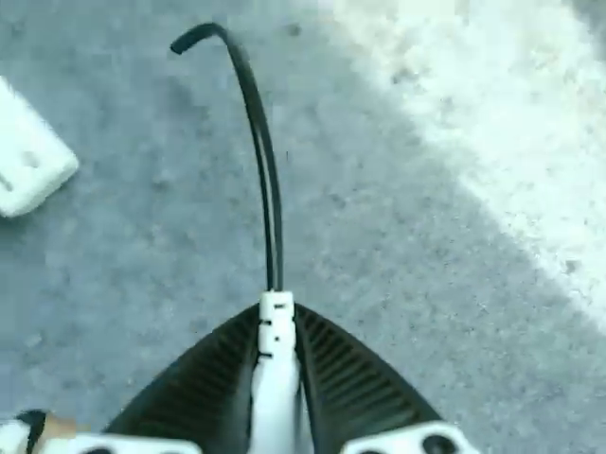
Operator: Using depth, how far is the spot at pixel 373,300 from the desk @ 454,283? Tell me briefly.
Robot: That's roughly 0.048 metres.
Operator: What's the depth of the spot at pixel 242,348 in this frame? Tell me briefly.
Robot: 0.104 metres or so.
Operator: camera to the desk @ 454,283 distance pls
Tell me briefly.
Robot: It's roughly 0.234 metres from the lens.
Operator: If you measured straight from the spot at pixel 559,427 to the spot at pixel 405,374 with a ruler, what would you get? Tell me briefly.
Robot: It's about 0.127 metres.
